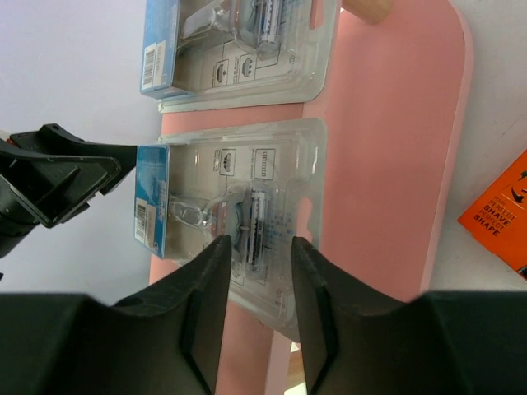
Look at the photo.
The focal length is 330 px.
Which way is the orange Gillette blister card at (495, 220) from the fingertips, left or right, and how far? My estimate is 6.7in to the right.
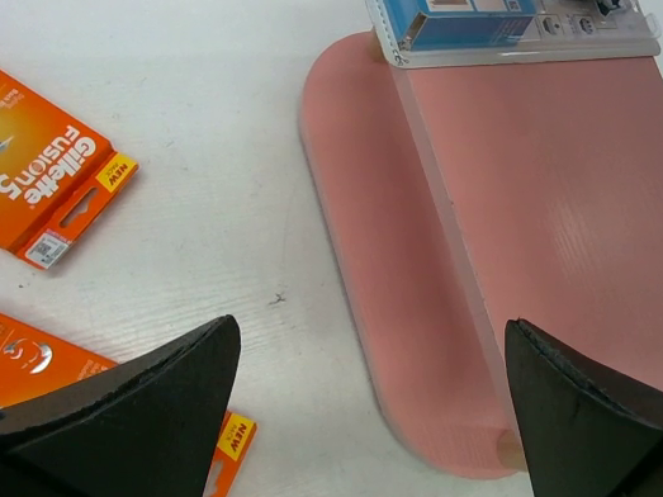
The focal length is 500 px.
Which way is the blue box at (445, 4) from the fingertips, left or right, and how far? My estimate is 1.1in to the right.
